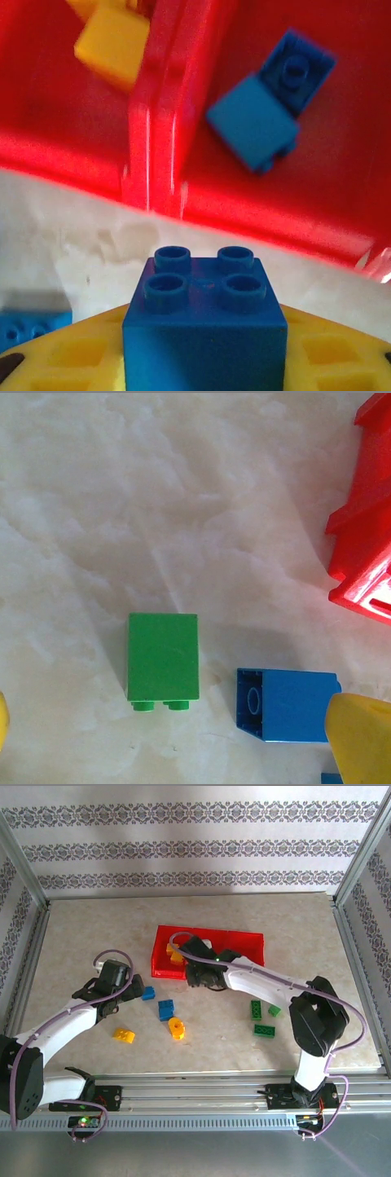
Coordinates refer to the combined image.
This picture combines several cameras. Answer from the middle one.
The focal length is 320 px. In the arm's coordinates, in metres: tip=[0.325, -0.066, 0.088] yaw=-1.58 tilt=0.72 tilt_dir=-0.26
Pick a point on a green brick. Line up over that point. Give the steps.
Green brick: at (163, 657)
Going straight down, the gripper lands at: (144, 696)
Error right in the image ≈ 0.008 m
Error up in the image ≈ 0.016 m
Image right, in the arm's axes = (cos(yaw), sin(yaw)) = (cos(-1.58), sin(-1.58)) = (-0.009, -1.000)
Image up, in the arm's axes = (-sin(yaw), cos(yaw)) = (1.000, -0.009)
Move = error right × image right + error up × image up = 0.008 × (-0.009, -1.000) + 0.016 × (1.000, -0.009) = (0.016, -0.008) m
Target = tip + move = (0.325, -0.066) + (0.016, -0.008) = (0.341, -0.074) m
Length of the move = √(0.016² + (-0.008)²) = 0.018 m
Lined up to begin with (within 0.02 m)? 0.018 < 0.02, so yes
